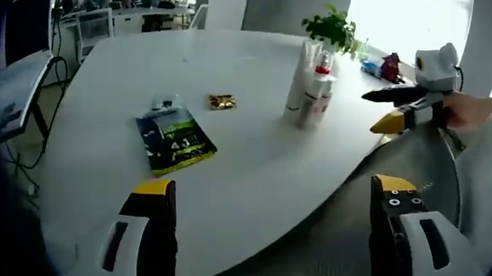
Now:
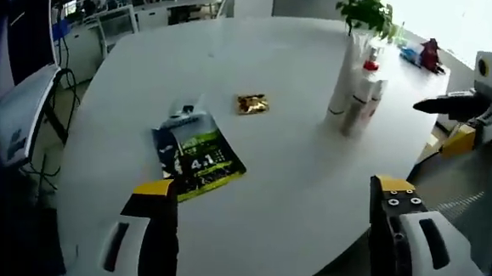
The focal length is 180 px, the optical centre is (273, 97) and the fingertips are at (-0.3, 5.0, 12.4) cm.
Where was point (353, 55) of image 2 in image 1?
[305, 60]
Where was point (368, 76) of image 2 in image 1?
[319, 78]
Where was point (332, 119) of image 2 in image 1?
[290, 114]
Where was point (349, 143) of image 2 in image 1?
[304, 135]
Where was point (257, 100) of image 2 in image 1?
[226, 99]
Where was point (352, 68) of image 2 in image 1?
[304, 70]
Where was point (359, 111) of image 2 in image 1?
[311, 106]
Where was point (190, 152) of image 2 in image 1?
[170, 136]
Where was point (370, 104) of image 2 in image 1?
[322, 101]
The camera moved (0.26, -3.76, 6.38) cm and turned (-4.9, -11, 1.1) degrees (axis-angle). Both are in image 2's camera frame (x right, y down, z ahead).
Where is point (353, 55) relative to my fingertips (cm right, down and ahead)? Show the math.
In image 1: (305, 60)
Lens distortion: too large to triangulate
Depth by eye ≈ 25.1 cm
Right of the camera ≈ 12.2 cm
Down from the camera ≈ -6.4 cm
Offset = (right, down, depth) - fingertips = (12.2, -6.4, 25.1) - (-0.3, 5.0, 12.4) = (12.5, -11.4, 12.7) cm
If I closed now, would that point be between the fingertips? no
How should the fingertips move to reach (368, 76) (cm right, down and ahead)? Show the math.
In image 1: (319, 78)
Lens distortion: significant, but it mostly cancels in the depth
With the camera's turn undone = (319, 78) rotated by (4.9, 11, -1.1) degrees = (359, 59)
Parallax in y = 59 - 76 = -17 px
Pixels from centre = 59 - 97 = -38 px
Depth = (focal length · move down - pixels from centre · move ahead) / parallax = (180 · (-3.76) - (-38) · 6.38) / (-17) = (-676.8 - (-242.44)) / (-17) = -434.36 / (-17) = 25.6 cm
Right of the camera ≈ 15.1 cm
Down from the camera ≈ -3.3 cm
Offset = (right, down, depth) - fingertips = (15.1, -3.3, 25.6) - (-0.3, 5.0, 12.4) = (15.4, -8.3, 13.2) cm
If I closed now, would that point be between the fingertips? no
